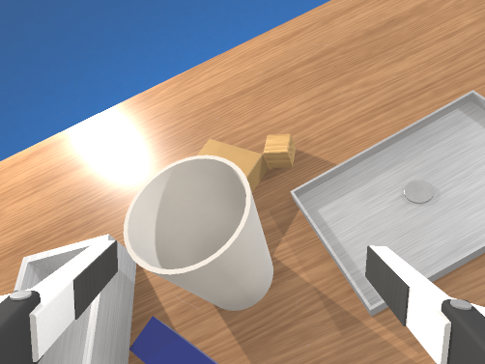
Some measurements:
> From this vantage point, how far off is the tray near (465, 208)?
About 11.4 in from the camera.
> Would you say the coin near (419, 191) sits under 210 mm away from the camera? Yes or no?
No
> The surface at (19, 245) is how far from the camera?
The depth is 16.7 in.
